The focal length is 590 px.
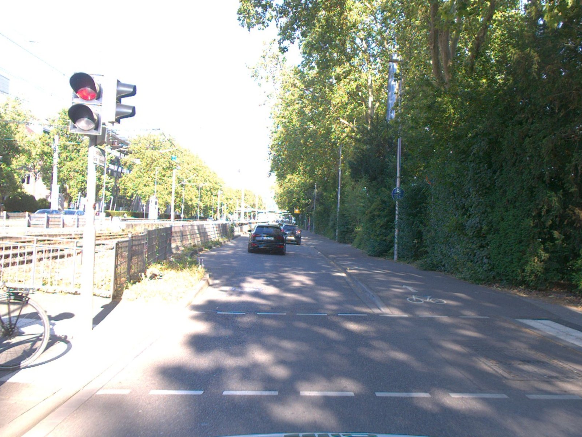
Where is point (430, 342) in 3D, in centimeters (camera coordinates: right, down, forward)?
(185, 156, 777)

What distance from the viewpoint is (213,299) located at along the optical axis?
11.8 m

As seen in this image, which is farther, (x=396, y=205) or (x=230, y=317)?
(x=396, y=205)

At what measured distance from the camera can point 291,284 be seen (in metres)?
14.9

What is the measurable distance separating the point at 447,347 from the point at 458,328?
143cm

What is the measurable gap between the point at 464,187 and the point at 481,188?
0.85m

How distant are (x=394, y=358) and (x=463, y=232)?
33.5ft

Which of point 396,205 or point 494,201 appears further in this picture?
point 396,205

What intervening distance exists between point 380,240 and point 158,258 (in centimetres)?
1354

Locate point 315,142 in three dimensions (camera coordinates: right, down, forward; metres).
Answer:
(2.41, -6.95, 56.31)

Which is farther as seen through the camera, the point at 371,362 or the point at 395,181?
the point at 395,181

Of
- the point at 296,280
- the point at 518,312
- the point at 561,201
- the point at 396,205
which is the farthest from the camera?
the point at 396,205

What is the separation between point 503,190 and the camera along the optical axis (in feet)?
48.0

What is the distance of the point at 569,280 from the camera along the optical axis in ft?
41.5

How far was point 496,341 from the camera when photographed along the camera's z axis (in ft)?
25.9

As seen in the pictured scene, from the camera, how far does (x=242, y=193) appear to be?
7161 centimetres

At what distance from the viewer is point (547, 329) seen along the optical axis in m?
8.80

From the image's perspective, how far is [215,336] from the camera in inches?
311

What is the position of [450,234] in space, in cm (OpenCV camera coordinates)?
(492, 48, 1807)

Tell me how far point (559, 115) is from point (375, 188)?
18.7 metres

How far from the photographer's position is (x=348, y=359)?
6.69m

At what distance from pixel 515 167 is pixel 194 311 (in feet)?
27.7

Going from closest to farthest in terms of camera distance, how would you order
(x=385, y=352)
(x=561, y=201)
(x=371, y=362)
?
(x=371, y=362)
(x=385, y=352)
(x=561, y=201)
